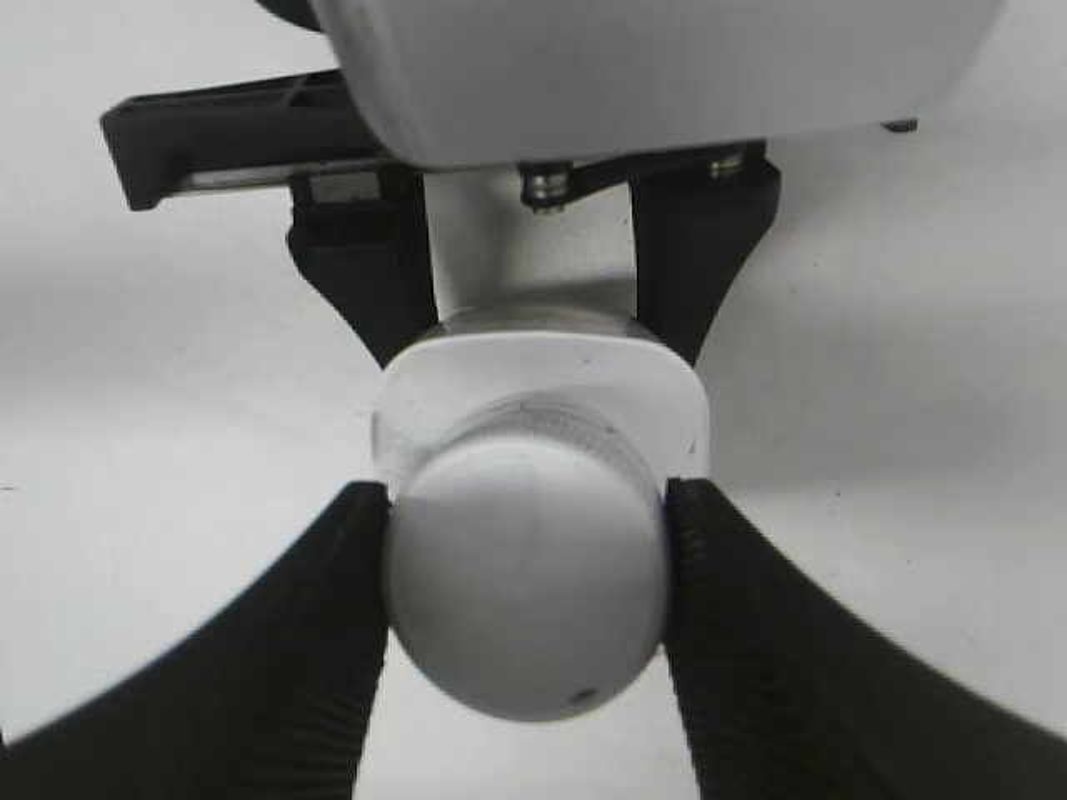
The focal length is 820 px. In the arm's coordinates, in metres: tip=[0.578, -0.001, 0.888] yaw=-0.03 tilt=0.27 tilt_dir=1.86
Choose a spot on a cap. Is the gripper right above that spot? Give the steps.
Cap: at (525, 619)
Where the gripper would land: (529, 541)
Error right in the image: about 0.001 m
Error up in the image: about 0.000 m
Image right, in the arm's axes = (cos(yaw), sin(yaw)) = (cos(-0.03), sin(-0.03)) = (1.000, -0.030)
Image up, in the arm's axes = (-sin(yaw), cos(yaw)) = (0.030, 1.000)
Move = error right * image right + error up * image up = 0.001 * (1.000, -0.030) + 0.000 * (0.030, 1.000) = (0.001, 0.000) m
Target = tip + move = (0.578, -0.001) + (0.001, 0.000) = (0.579, -0.001) m
Length of the move = sqrt(0.001^2 + 0.000^2) = 0.001 m
Lined up (within 0.02 m)? 0.001 < 0.02, so yes
